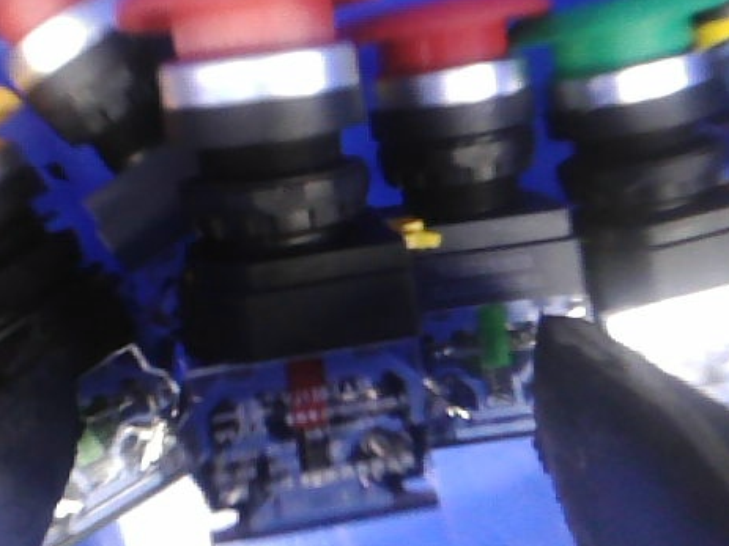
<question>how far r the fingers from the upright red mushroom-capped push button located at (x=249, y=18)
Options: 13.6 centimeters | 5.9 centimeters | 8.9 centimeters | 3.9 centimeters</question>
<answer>5.9 centimeters</answer>
